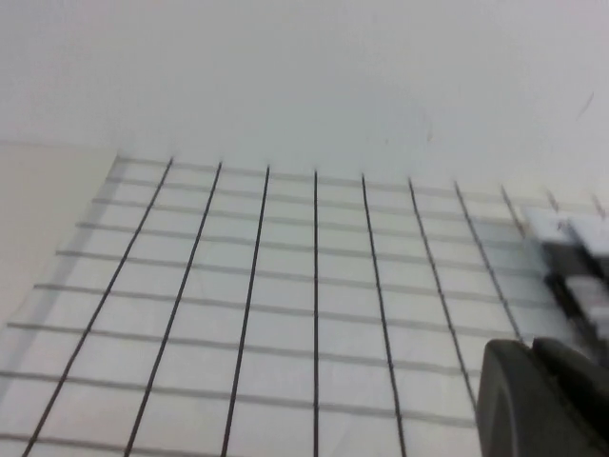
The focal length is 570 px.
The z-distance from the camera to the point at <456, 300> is 448 mm.
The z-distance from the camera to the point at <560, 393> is 87 mm.
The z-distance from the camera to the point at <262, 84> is 545 mm.
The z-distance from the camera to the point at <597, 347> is 396 mm.
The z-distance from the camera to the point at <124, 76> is 549 mm.
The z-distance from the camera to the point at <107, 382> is 342 mm.
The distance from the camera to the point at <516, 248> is 520 mm.
